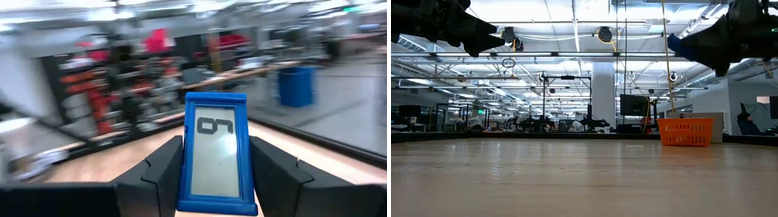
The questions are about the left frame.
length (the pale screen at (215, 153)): 0.046m
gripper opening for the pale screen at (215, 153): 0.021m
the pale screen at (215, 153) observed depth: 0.099m
